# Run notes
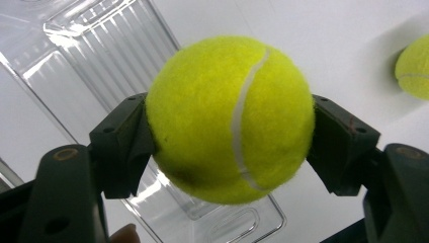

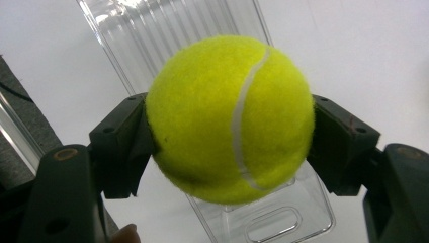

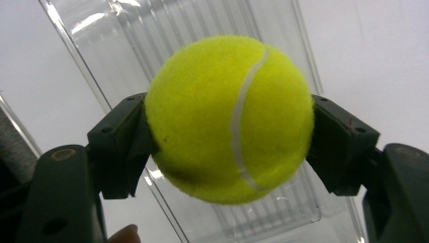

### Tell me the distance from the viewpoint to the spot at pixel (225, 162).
The distance between the camera and the spot at pixel (225, 162) comes out to 3.2 in.

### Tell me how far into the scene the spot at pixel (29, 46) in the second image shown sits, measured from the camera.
In camera coordinates, the spot at pixel (29, 46) in the second image shown has a depth of 8.0 in.

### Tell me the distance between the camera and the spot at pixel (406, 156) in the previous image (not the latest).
The camera sees the spot at pixel (406, 156) in the previous image (not the latest) at a depth of 2.7 in.

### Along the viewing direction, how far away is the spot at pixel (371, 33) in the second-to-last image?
The spot at pixel (371, 33) in the second-to-last image appears at a camera distance of 8.4 in.

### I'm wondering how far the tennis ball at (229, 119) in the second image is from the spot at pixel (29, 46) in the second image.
Between the spot at pixel (29, 46) in the second image and the tennis ball at (229, 119) in the second image, the distance is 9.0 in.

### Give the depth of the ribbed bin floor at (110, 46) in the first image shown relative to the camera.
The distance from the camera to the ribbed bin floor at (110, 46) in the first image shown is 8.0 in.

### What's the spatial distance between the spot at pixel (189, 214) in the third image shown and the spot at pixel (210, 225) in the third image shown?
The direct distance between the spot at pixel (189, 214) in the third image shown and the spot at pixel (210, 225) in the third image shown works out to 0.9 in.

